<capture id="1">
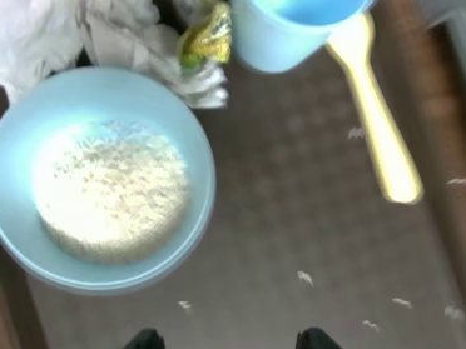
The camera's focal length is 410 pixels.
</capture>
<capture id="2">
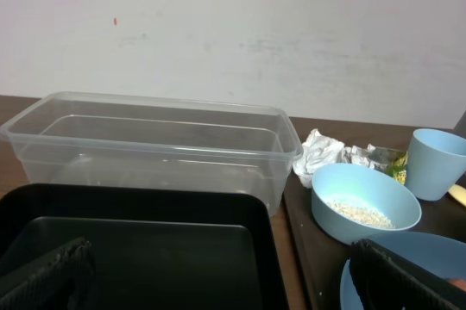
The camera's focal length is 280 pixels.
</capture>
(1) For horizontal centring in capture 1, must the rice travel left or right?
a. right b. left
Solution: a.
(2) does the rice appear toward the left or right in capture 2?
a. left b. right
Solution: b.
